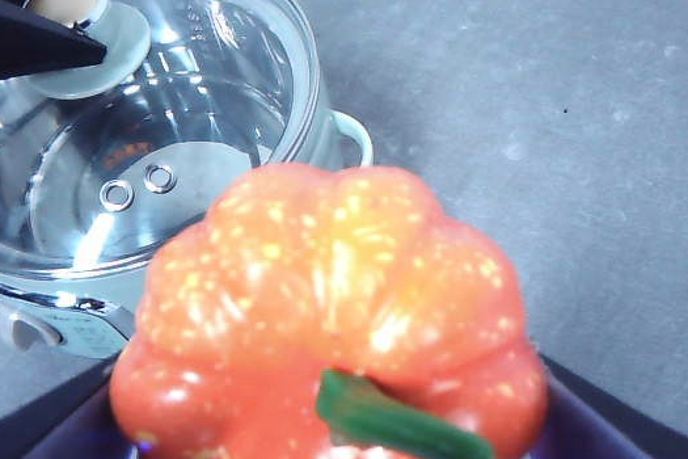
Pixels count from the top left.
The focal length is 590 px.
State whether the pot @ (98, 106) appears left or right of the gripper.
left
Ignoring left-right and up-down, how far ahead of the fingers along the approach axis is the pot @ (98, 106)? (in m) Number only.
0.331
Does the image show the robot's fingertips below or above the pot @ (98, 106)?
below
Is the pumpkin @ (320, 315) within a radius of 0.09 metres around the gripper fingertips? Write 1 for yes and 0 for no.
1
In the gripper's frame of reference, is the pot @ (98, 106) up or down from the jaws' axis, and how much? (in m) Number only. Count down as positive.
-0.011
